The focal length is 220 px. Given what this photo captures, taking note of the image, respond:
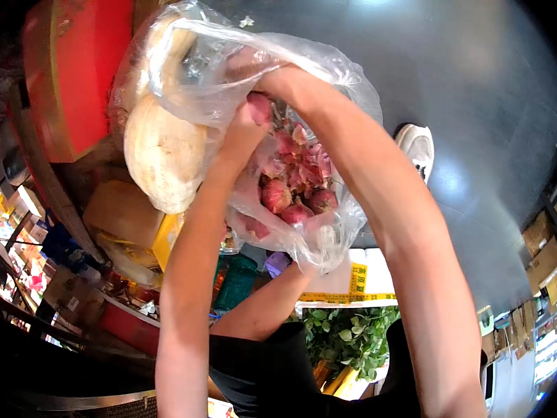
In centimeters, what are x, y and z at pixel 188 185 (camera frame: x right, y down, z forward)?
(-15.8, -4.2, 35.4)

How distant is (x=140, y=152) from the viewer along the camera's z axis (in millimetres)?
259

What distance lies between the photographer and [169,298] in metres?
0.20

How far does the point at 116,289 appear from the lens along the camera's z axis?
33.13 inches

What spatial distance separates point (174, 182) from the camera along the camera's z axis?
1.045 ft

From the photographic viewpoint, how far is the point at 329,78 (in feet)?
0.67

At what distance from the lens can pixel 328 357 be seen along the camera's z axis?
0.64 m

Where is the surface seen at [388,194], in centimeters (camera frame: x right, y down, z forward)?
(8.2, -1.1, 14.5)

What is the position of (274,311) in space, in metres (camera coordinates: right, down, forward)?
(-0.006, 0.220, 0.426)

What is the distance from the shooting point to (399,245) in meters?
0.15

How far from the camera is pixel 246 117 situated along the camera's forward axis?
33.8 cm

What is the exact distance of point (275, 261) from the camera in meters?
0.79

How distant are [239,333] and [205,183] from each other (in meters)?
0.27
